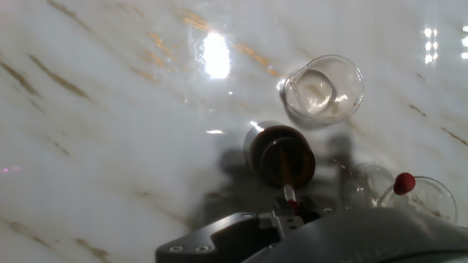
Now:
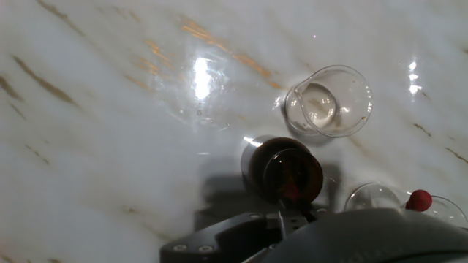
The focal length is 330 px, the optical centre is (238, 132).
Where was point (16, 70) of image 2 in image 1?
[32, 67]
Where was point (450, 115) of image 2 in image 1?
[445, 95]
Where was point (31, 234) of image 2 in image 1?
[56, 216]
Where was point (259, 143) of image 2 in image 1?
[259, 130]
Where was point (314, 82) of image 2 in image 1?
[312, 69]
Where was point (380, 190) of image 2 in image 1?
[377, 169]
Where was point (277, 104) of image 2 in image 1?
[276, 90]
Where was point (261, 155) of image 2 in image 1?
[259, 143]
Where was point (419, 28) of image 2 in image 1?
[415, 10]
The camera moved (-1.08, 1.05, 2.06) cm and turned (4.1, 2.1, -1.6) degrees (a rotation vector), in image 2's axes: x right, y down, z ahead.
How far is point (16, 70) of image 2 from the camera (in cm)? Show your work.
Match in image 1: (32, 67)
Lens distortion: small
With the camera's turn undone = (32, 67) rotated by (-4.1, -2.1, 1.6) degrees = (19, 84)
Shift in y = 84 - 70 = 14 px
Pixels from centre = 84 - 132 = -48 px
Depth = (focal length · move down - pixels from centre · move ahead) / shift = (330 · 1.05 - (-48) · 2.06) / 14 = (346.5 - (-98.88)) / 14 = 445.38 / 14 = 31.8 cm
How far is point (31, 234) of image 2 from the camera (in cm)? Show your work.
Match in image 1: (56, 216)
Lens distortion: small
With the camera's turn undone = (56, 216) rotated by (-4.1, -2.1, 1.6) degrees = (33, 238)
Shift in y = 238 - 234 = 4 px, too small to triangulate
Depth by eye ≈ 31.4 cm
